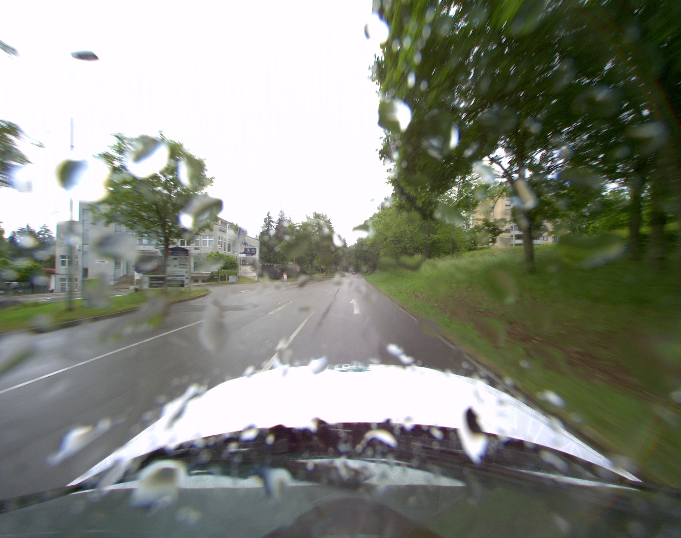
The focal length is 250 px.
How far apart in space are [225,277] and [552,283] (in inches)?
1513

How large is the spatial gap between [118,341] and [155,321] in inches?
93.3

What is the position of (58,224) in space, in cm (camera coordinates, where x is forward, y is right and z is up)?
(4102, -4609, 684)

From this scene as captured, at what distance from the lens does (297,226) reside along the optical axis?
42533mm

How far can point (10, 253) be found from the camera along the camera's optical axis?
24.4m

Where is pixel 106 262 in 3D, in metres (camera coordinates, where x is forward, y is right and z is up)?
(38.53, -36.10, 0.81)

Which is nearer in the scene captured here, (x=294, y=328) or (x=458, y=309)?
(x=294, y=328)

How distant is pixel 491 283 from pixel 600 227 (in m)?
15.8

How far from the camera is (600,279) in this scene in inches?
275

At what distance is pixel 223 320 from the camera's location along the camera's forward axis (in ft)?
25.9

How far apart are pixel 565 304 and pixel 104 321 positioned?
13.4m

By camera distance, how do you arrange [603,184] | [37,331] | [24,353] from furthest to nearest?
[603,184] → [37,331] → [24,353]

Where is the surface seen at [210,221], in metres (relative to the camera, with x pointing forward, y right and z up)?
(13.83, -7.32, 2.44)

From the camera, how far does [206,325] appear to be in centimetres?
704

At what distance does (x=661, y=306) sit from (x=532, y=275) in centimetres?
641

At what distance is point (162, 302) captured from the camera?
38.0 ft

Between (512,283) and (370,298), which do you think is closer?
(512,283)

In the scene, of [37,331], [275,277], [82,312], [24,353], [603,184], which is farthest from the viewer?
[275,277]

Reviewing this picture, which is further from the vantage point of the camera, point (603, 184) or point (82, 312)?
point (603, 184)

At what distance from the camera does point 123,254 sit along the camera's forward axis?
38.7 metres

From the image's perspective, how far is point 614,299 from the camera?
5667 millimetres

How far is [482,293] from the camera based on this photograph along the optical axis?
10369 millimetres

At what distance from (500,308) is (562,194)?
27.2 ft
